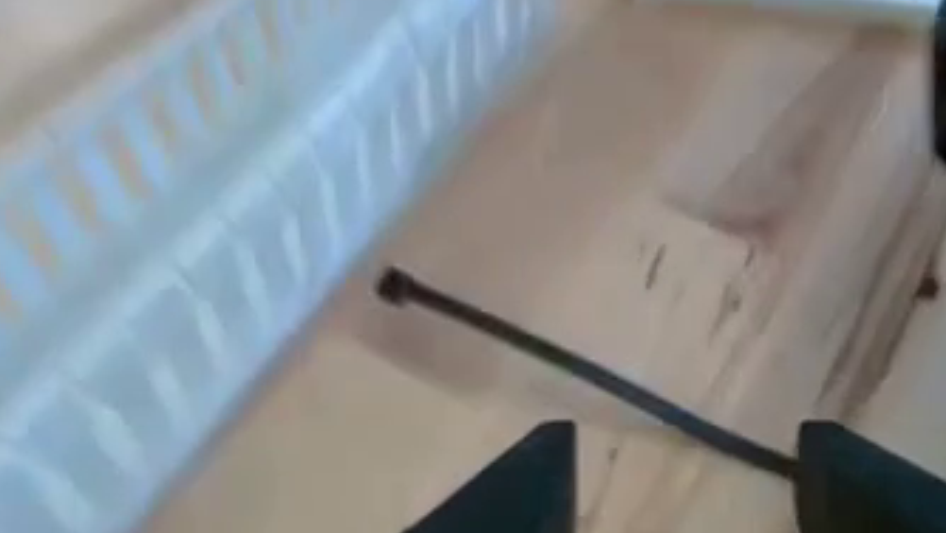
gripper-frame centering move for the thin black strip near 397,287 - left by 5.9 centimeters; down by 2.1 centimeters
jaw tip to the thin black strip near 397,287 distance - 14.5 centimeters
